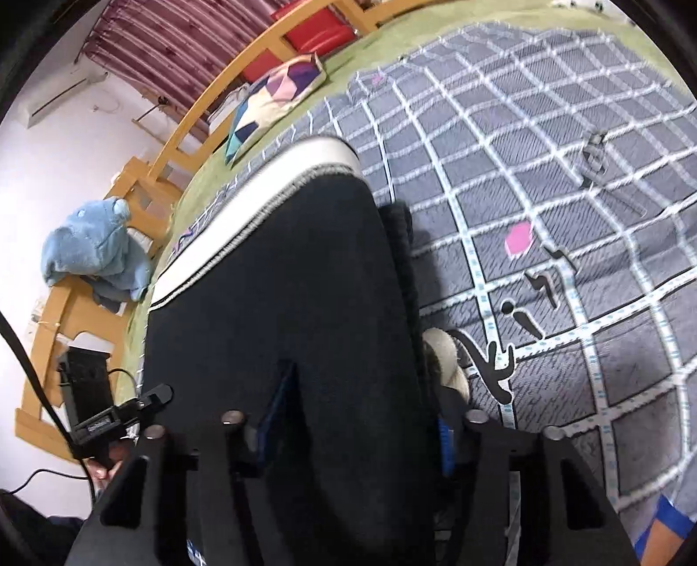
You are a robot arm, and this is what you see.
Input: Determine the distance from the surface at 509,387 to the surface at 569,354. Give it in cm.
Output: Just about 3.1 cm.
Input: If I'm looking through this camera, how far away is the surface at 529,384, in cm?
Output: I'd say 9.0 cm.
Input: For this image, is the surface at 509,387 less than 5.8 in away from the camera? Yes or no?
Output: yes
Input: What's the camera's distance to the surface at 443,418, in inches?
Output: About 2.9 in.
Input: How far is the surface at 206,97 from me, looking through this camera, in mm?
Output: It's about 754 mm away.
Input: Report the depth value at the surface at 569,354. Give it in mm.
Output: Maybe 84 mm.
